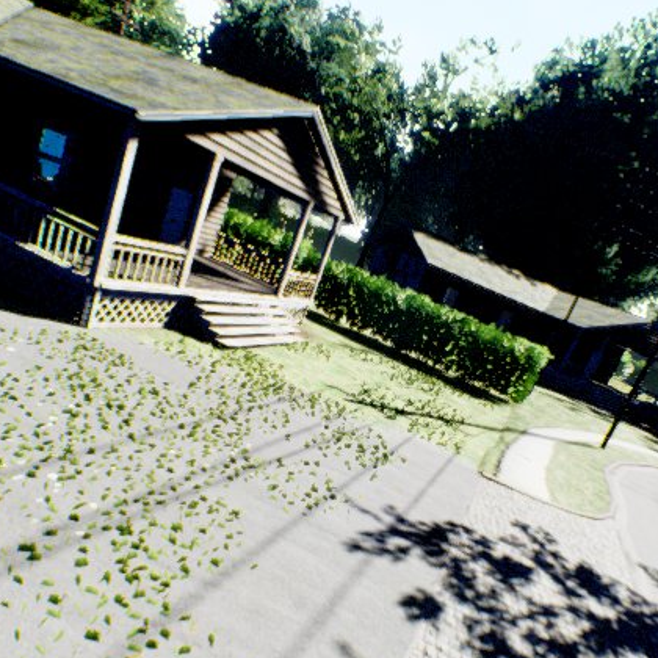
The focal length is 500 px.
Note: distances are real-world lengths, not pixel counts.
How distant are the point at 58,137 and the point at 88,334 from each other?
713 inches

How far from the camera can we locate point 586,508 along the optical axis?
11.2 m

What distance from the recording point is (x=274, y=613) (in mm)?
5026

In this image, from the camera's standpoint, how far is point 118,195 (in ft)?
36.1

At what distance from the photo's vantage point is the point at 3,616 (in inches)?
163

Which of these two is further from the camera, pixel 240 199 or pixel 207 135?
pixel 240 199

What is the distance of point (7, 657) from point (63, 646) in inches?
14.6

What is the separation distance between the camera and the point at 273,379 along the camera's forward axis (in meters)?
12.7

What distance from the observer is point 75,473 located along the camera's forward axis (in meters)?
6.34

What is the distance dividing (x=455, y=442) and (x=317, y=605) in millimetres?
8443

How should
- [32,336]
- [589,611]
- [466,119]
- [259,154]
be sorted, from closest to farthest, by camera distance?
[589,611] < [32,336] < [259,154] < [466,119]

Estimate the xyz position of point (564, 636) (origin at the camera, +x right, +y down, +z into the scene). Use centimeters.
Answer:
(320, 417, 601)

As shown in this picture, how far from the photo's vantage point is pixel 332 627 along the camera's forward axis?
506cm

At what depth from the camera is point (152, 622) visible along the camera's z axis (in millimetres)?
4484

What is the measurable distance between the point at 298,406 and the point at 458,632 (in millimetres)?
6545

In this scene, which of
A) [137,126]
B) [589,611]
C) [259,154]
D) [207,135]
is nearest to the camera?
[589,611]

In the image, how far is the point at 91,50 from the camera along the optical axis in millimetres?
14140

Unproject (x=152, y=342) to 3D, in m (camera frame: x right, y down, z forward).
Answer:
(-4.00, 0.40, 12.21)

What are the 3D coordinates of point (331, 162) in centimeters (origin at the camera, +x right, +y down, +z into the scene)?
(20, -509, 1663)

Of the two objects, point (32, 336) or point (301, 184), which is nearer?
point (32, 336)

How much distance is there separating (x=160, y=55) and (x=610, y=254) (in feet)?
139

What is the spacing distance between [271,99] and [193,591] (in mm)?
12503

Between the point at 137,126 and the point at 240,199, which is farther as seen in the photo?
the point at 240,199
